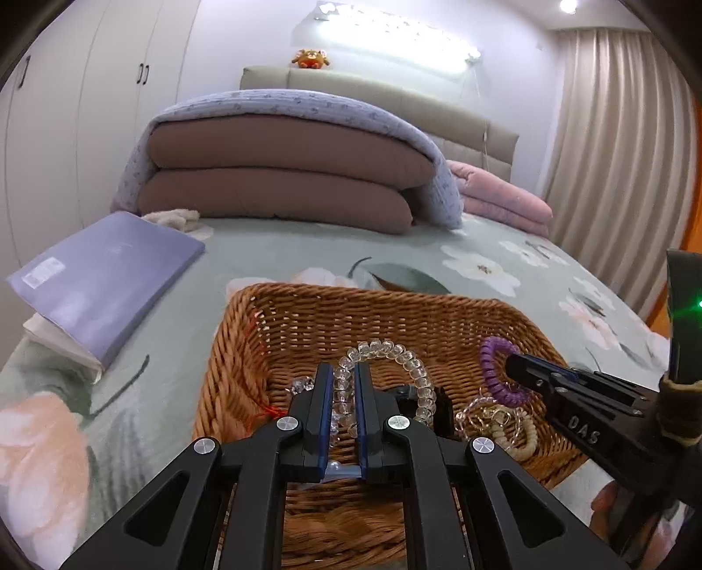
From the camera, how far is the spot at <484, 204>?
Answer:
The spot at <484, 204> sits about 111.1 cm away.
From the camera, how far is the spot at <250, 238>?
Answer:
The spot at <250, 238> sits about 44.1 cm away.
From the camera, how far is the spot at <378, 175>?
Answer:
The spot at <378, 175> sits about 54.0 cm away.
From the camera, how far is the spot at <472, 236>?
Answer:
The spot at <472, 236> sits about 75.9 cm away.
